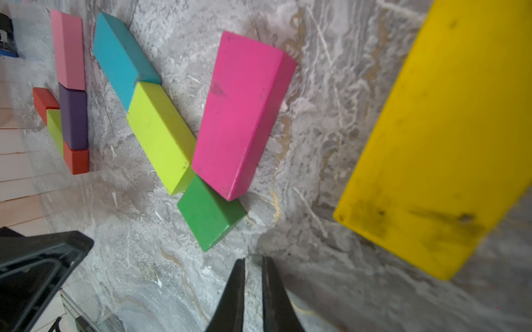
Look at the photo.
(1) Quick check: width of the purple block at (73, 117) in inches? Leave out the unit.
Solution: 1
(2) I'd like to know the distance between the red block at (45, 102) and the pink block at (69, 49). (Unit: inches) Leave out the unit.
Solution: 5
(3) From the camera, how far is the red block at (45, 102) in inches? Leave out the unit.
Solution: 10
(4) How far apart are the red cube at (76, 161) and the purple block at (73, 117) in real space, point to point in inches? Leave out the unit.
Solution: 2
